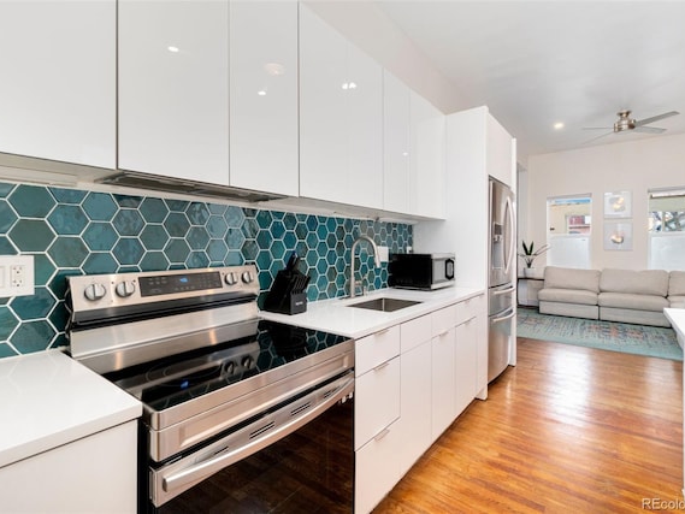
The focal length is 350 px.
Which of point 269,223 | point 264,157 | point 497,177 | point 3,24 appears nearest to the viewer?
point 3,24

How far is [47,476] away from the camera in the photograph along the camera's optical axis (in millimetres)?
643

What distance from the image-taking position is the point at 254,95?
1315 mm

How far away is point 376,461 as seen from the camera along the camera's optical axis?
5.02ft

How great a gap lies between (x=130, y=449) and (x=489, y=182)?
283cm

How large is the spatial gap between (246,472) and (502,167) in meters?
3.14

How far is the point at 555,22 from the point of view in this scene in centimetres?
284

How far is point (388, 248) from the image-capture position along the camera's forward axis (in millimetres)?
2737

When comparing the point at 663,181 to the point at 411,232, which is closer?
the point at 411,232

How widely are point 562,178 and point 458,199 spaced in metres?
5.03

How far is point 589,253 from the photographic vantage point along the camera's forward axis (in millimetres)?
6475

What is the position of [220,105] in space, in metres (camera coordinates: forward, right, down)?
(1.21, -0.42, -0.52)

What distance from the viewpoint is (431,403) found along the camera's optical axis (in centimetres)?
199

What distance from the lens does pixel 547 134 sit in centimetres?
567

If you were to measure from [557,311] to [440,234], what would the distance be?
162 inches

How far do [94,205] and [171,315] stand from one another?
18.4 inches

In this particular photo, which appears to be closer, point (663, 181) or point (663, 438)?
point (663, 438)

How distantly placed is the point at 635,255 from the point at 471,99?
4238 millimetres

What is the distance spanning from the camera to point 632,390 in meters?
3.01

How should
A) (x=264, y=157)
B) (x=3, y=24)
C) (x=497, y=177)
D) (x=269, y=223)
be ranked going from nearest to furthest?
(x=3, y=24)
(x=264, y=157)
(x=269, y=223)
(x=497, y=177)

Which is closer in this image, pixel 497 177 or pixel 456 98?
pixel 497 177

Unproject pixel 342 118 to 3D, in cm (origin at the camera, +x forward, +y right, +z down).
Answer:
(177, 0, -70)

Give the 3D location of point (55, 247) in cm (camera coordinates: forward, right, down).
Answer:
(111, -92, -3)
